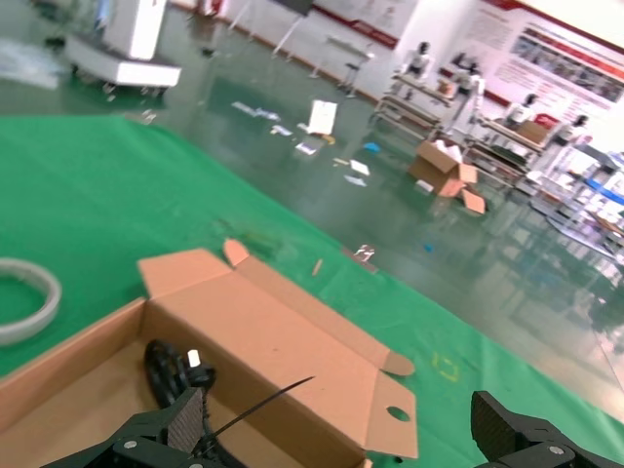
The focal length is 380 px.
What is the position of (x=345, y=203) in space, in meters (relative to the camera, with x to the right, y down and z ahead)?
(0.263, -0.276, 3.203)

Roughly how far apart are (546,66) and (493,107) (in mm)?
942

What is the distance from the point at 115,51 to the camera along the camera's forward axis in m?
2.696

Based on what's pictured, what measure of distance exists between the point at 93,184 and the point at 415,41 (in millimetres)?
7147

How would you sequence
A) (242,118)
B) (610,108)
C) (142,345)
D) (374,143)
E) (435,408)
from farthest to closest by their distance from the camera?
(610,108) → (374,143) → (242,118) → (435,408) → (142,345)

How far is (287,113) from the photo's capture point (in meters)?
4.565

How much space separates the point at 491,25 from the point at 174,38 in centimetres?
494.5

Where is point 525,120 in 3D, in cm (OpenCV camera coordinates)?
(333.1, -183.3, 598.2)

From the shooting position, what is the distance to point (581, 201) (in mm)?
5866

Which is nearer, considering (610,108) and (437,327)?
(437,327)

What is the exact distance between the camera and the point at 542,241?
4975 millimetres

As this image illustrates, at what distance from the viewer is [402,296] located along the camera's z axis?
25.61 inches

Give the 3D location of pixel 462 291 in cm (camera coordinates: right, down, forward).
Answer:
(111.5, 41.1, 286.3)

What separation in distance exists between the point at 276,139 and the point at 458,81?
413.9 centimetres

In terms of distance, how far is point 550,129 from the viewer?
20.454 feet

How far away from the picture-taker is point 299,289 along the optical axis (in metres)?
0.544

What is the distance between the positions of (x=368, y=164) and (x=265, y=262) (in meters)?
3.877

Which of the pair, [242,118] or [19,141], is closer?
[19,141]

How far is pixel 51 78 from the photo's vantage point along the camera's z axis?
2678 millimetres

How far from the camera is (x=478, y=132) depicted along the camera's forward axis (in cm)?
643.7

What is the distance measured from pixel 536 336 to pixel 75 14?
4.979m

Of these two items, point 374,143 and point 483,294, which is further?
point 374,143

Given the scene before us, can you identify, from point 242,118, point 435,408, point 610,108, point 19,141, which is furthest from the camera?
point 610,108
